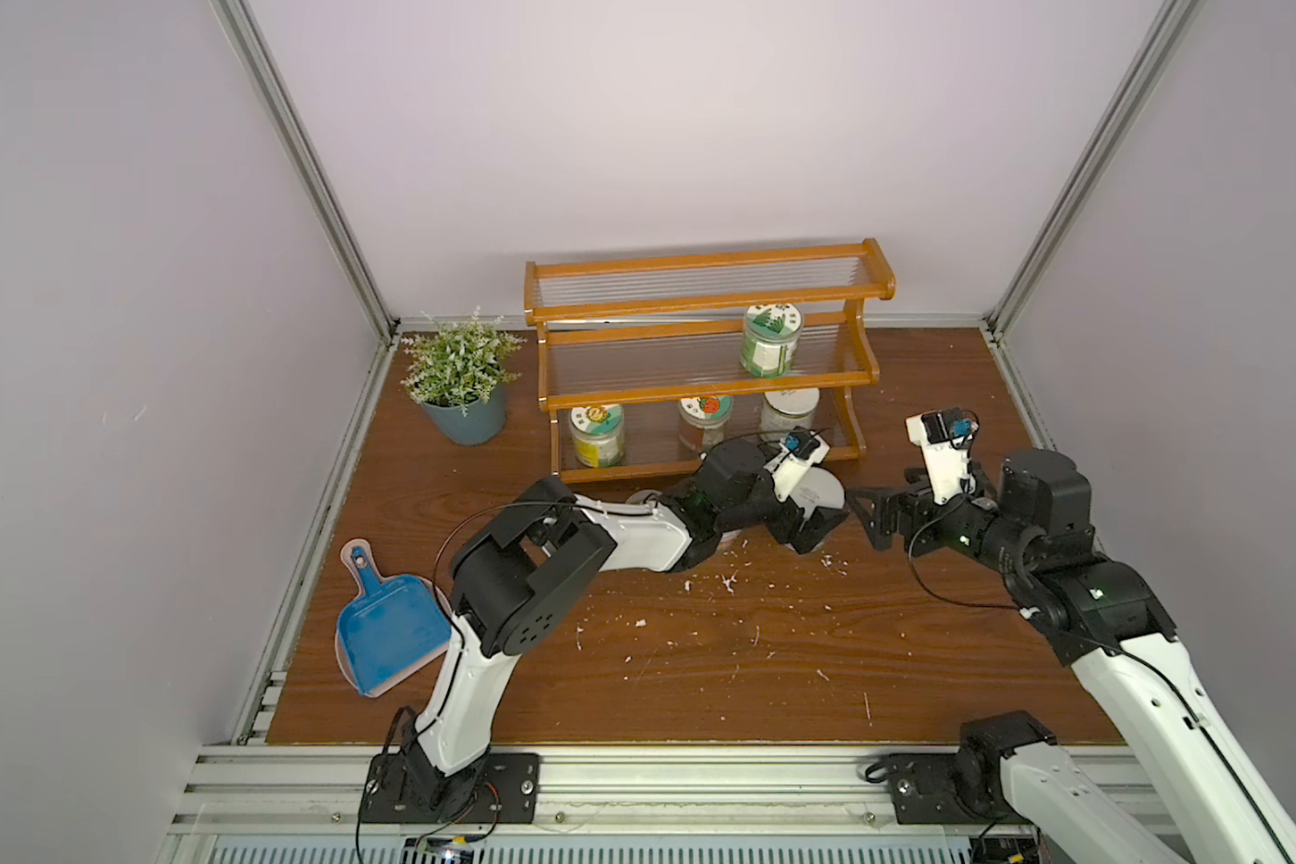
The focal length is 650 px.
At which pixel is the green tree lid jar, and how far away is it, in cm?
(768, 342), 90.4 cm
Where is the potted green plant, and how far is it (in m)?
(459, 374), 0.965 m
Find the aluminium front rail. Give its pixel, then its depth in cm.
(726, 790), 76.6 cm
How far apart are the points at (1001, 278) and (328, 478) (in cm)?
123.9
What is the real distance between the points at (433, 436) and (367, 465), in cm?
11.4
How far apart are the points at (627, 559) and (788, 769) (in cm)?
38.9
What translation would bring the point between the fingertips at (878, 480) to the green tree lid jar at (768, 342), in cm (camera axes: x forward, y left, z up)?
15.8, 9.9, 16.9
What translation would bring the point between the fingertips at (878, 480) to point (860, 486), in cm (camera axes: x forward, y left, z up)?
-5.2, 3.7, 0.1
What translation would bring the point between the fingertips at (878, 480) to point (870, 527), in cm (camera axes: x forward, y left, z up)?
-6.7, 3.2, -3.9
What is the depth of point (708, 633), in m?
0.864
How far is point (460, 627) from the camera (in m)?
0.550
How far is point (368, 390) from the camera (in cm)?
121.1
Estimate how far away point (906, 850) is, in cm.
71.4
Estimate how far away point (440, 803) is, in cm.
65.5
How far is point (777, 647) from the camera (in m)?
0.853
